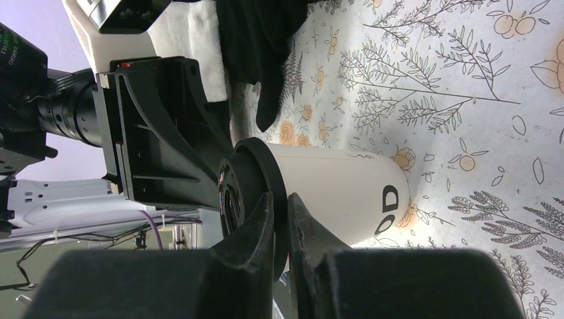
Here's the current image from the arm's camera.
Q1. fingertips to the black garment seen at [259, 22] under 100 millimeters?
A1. no

